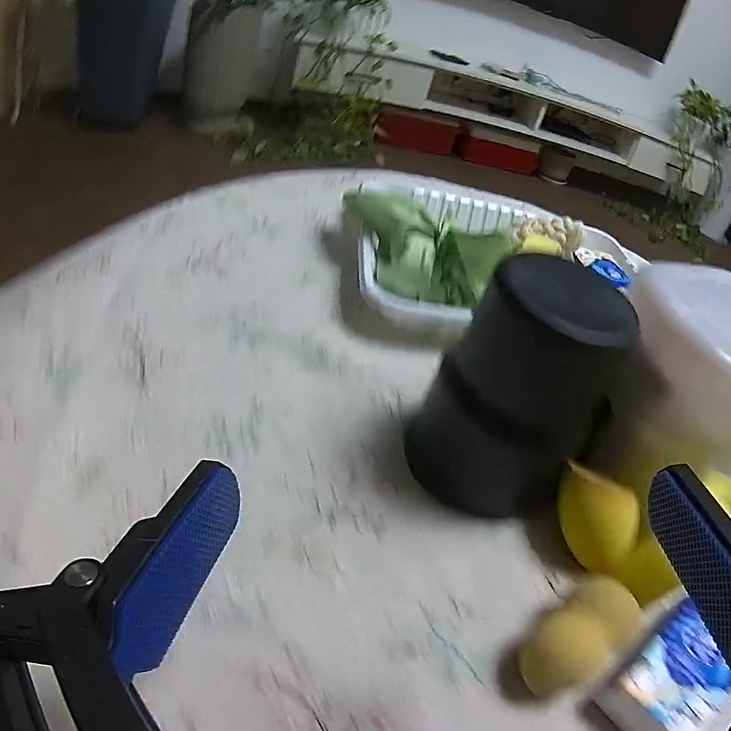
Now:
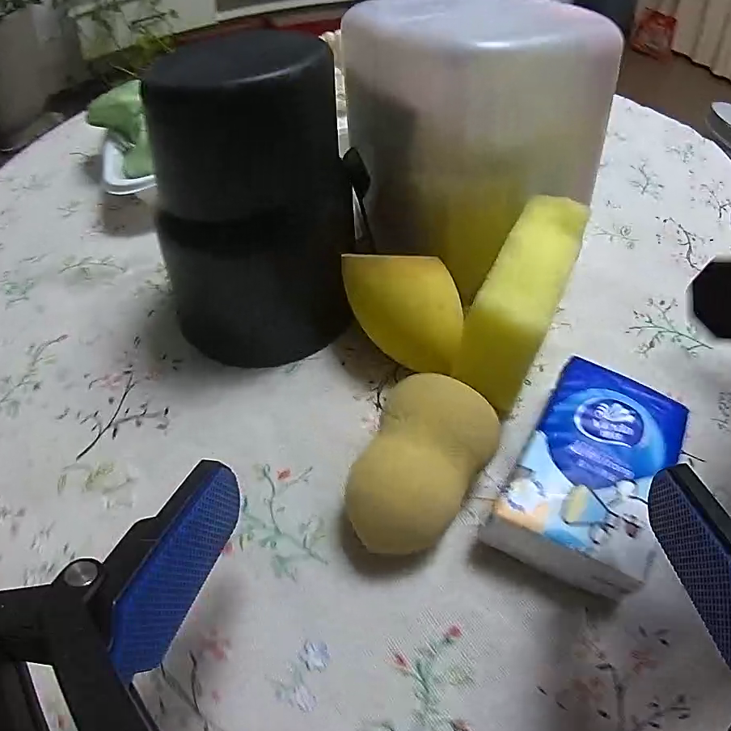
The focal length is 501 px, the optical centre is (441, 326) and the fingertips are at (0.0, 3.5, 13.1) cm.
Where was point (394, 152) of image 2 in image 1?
[634, 402]
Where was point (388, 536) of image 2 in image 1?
[552, 683]
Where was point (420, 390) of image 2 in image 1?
[604, 593]
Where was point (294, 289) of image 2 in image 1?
[522, 476]
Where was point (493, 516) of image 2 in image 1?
[614, 684]
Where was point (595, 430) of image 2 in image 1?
[693, 647]
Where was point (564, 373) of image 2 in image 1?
[684, 602]
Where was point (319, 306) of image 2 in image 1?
[525, 488]
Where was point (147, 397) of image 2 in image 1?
[366, 503]
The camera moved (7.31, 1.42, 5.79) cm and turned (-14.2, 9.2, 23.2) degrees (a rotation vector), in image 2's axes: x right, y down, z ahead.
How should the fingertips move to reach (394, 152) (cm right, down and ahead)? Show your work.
Same point in image 1: (634, 402)
Lens distortion: too large to triangulate
Depth ≈ 18.4 cm
Right of the camera ≈ -1.8 cm
Down from the camera ≈ -6.7 cm
Offset = (right, down, depth) − fingertips = (-1.8, -6.7, 18.4) − (0.0, 3.5, 13.1) = (-1.8, -10.2, 5.3) cm
If I closed now, would that point be between the fingertips? no
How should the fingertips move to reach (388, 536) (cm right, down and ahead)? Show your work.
Same point in image 1: (552, 683)
Lens distortion: too large to triangulate
Depth ≈ 13.0 cm
Right of the camera ≈ -1.5 cm
Down from the camera ≈ 5.8 cm
Offset = (right, down, depth) − fingertips = (-1.5, 5.8, 13.0) − (0.0, 3.5, 13.1) = (-1.5, 2.3, -0.1) cm
If I closed now, would that point be between the fingertips? no
